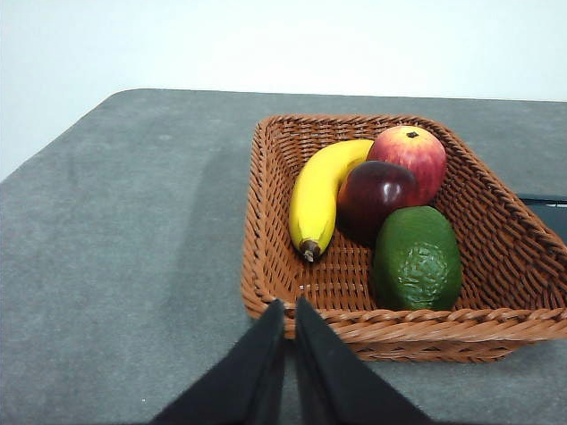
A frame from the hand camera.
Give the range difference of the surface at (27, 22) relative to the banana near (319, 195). 32.5 cm
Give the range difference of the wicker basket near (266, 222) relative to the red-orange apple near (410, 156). -6.6 cm
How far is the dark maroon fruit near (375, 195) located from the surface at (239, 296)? 12.7 cm
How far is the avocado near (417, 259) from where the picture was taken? 24.3 cm
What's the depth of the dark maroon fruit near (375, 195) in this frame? 30.7 cm
